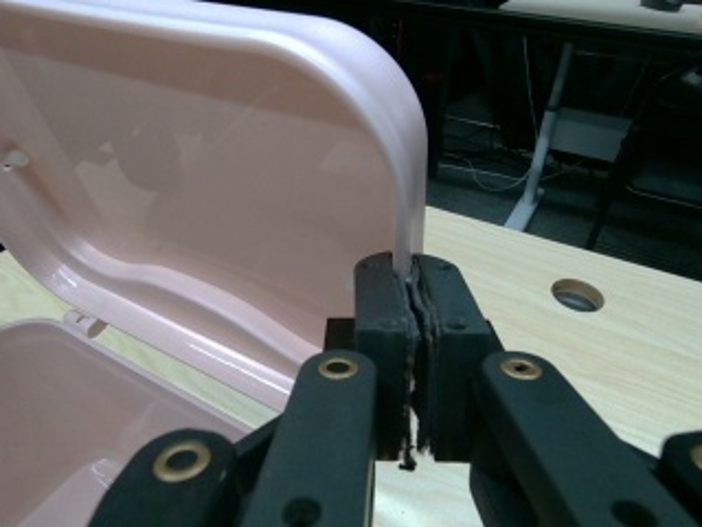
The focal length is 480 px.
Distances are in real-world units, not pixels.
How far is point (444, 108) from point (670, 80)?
701 millimetres

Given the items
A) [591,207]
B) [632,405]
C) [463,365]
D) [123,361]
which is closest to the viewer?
[463,365]

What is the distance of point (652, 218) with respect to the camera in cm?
177.1

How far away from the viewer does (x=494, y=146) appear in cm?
217.8

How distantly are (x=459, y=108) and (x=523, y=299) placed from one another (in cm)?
193.1

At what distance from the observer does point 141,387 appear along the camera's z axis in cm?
23.0

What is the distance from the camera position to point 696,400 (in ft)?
1.197

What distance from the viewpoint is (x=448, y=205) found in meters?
1.826

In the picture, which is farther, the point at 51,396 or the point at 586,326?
the point at 586,326

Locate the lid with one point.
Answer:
(170, 198)

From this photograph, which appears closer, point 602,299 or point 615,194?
point 602,299

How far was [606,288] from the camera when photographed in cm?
47.2

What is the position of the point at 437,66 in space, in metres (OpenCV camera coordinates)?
(0.308, -0.695, 1.677)

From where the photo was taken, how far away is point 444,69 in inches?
58.72

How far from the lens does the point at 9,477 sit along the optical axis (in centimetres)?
27.2

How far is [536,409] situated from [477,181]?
6.597 ft

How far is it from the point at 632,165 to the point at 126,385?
125.7cm

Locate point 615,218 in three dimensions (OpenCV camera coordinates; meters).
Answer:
(0.996, -0.169, 1.767)
